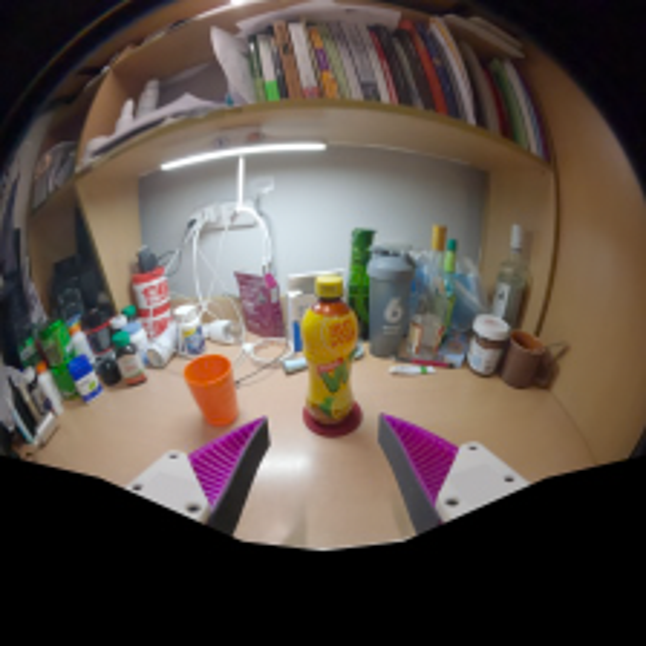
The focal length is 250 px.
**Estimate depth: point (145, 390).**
~40 centimeters.

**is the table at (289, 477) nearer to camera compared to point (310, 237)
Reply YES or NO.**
YES.

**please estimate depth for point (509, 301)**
~45 centimeters.

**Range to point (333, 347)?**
~27 centimeters.

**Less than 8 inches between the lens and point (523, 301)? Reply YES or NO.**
NO.

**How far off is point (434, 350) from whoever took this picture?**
~49 centimeters.

